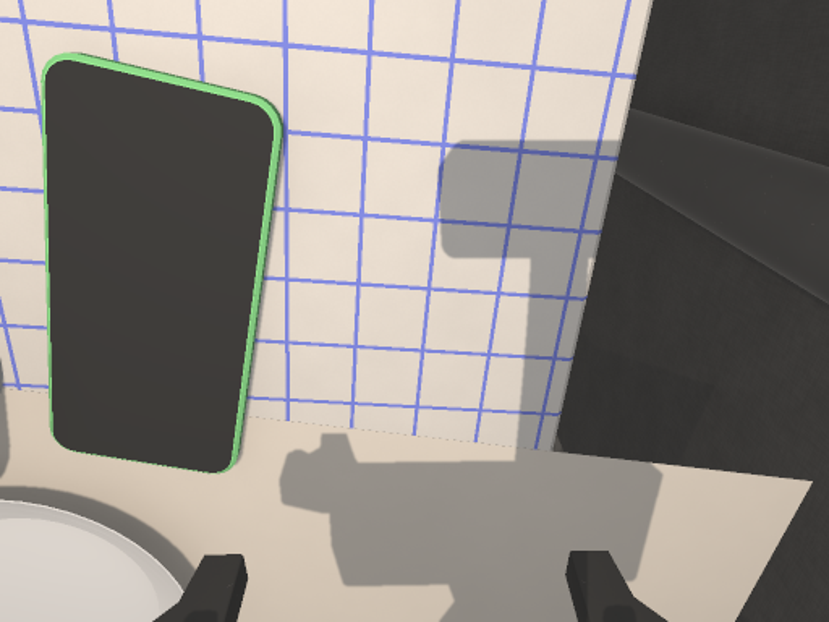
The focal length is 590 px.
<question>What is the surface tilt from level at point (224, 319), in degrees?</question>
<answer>0°</answer>
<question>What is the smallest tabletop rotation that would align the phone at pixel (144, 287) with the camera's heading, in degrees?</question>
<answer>17°</answer>
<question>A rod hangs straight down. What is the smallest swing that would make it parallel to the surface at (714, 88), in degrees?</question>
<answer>0°</answer>
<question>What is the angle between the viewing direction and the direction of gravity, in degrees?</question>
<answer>25°</answer>
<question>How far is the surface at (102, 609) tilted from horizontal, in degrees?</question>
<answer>0°</answer>
